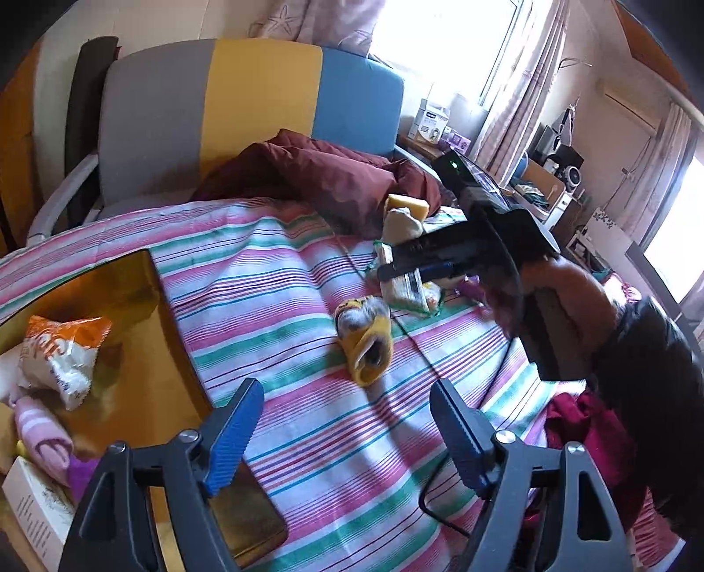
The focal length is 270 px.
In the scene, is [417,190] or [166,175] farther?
[166,175]

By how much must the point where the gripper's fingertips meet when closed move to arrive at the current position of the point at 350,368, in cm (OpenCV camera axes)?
(0.4, 2.0, 11.1)

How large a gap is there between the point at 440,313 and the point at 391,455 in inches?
7.90

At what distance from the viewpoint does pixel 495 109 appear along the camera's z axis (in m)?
1.19

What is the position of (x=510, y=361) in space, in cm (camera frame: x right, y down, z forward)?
(22.3, 7.2, 31.5)

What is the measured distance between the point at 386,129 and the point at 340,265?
89.0 cm

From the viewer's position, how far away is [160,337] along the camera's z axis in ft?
0.70

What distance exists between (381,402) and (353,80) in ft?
3.41

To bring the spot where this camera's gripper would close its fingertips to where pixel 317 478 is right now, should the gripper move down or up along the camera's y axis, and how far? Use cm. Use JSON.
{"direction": "down", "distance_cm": 9.5}

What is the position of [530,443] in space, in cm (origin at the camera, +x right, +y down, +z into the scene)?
(21.2, 15.5, 22.8)

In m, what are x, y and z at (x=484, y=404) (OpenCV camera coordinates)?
(0.151, 0.105, 0.255)

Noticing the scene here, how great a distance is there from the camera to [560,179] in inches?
64.17

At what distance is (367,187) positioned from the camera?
0.39 meters

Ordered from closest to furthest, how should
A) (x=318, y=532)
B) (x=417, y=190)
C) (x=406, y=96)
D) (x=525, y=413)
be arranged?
(x=318, y=532), (x=525, y=413), (x=417, y=190), (x=406, y=96)

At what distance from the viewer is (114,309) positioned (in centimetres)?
21.1

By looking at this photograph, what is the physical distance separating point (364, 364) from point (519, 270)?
153 mm

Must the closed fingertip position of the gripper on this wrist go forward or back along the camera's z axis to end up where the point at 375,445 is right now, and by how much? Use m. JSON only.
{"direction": "forward", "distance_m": 0.073}

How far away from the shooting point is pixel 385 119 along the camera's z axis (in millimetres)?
880

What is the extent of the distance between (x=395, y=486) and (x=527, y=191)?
2058mm

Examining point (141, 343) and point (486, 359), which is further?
point (486, 359)

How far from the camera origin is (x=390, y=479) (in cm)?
18.5

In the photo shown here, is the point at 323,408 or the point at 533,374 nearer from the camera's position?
the point at 323,408

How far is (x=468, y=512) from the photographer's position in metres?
0.17

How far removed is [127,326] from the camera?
20.6cm

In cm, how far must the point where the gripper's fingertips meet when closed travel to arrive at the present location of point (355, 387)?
11.4

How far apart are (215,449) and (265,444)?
0.421ft

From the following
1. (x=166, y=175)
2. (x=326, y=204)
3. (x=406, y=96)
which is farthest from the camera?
(x=406, y=96)
